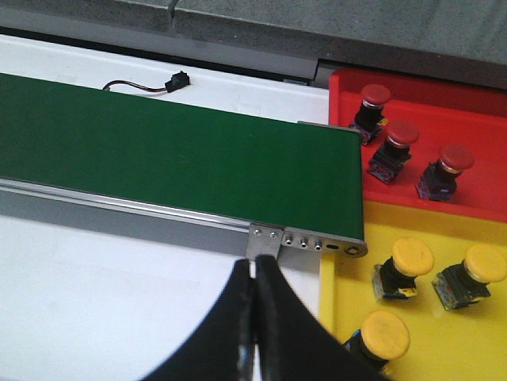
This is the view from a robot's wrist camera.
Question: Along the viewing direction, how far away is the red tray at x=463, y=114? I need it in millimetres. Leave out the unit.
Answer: 604

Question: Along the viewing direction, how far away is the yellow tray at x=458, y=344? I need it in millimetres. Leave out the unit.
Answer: 381

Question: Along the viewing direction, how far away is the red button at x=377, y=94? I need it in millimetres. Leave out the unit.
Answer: 497

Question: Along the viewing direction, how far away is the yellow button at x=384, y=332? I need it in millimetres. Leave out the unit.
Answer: 308

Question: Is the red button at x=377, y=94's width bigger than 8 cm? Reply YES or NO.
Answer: NO

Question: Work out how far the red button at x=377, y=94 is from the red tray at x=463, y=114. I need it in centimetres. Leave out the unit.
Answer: 20

